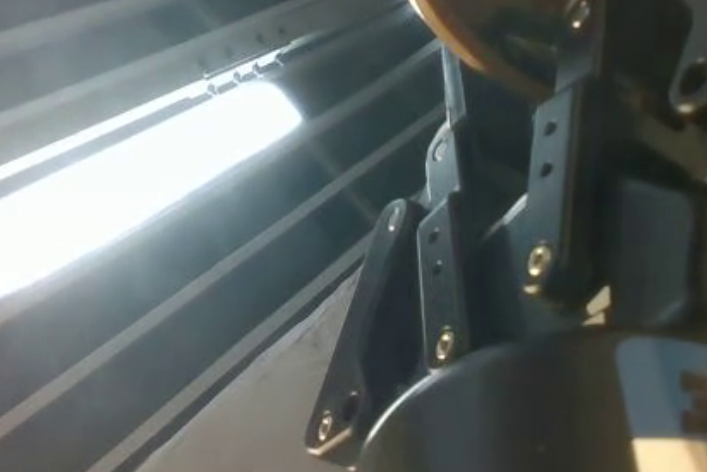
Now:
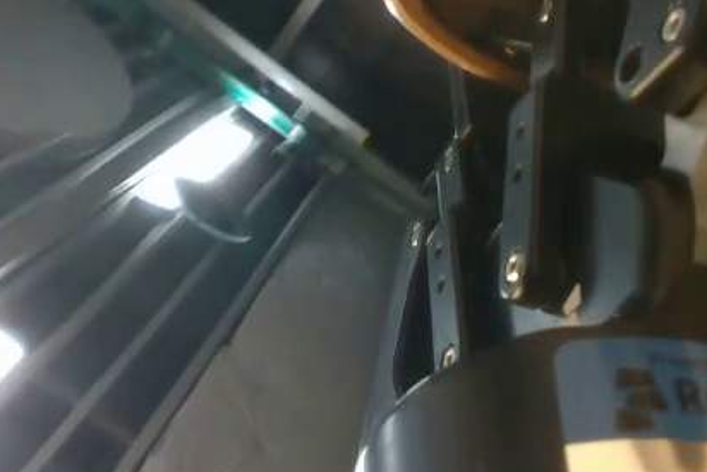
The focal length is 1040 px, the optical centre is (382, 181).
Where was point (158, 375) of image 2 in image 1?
[412, 172]
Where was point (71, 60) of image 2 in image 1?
out of view
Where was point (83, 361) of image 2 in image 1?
[349, 141]
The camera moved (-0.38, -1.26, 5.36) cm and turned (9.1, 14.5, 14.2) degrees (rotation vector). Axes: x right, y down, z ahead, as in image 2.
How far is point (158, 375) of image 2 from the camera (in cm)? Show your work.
In image 1: (412, 172)
Lens distortion: small
Without the rotation = (412, 172) rotated by (-9.1, -14.5, -14.2) degrees = (164, 366)
Parallax in y = 366 - 375 = -9 px, too small to triangulate
Depth ≈ 278.3 cm
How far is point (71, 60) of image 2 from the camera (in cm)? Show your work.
In image 1: out of view, so can't triangulate
Depth ≈ 376.9 cm
